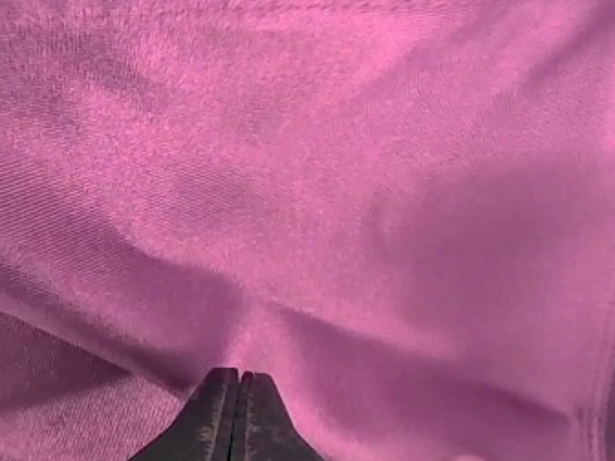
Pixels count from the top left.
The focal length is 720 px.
distance camera to the spot at (399,311) = 186 mm.
the spot at (15,94) depth = 122 mm.
the spot at (0,161) depth = 124 mm.
viewer distance to the spot at (330,121) = 156 mm.
camera-to-spot at (238,202) distance = 153 mm.
the spot at (561,161) depth estimate = 189 mm.
the spot at (465,125) observed depth = 174 mm.
